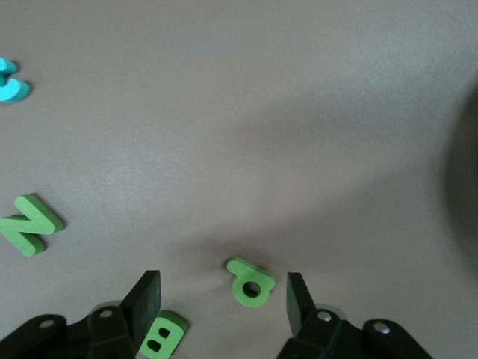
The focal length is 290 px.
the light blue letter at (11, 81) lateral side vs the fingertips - left
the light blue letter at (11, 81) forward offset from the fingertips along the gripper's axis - 0.018 metres
